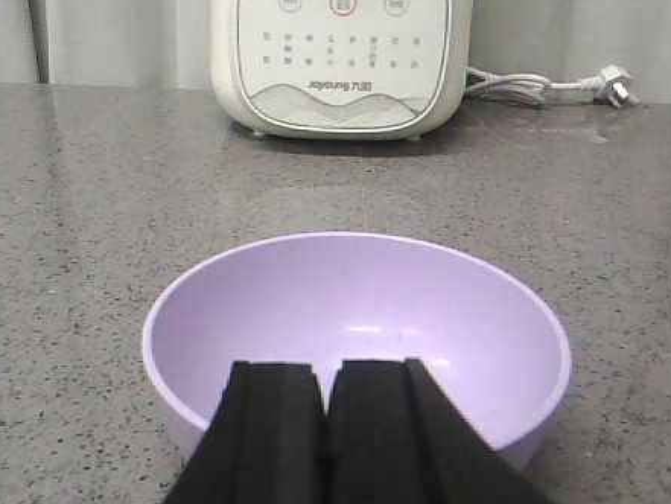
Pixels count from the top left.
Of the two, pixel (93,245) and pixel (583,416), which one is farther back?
Pixel (93,245).
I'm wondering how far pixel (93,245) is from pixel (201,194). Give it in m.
0.091 m.
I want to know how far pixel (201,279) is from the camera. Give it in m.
0.275 m.
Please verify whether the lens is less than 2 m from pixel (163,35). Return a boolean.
True
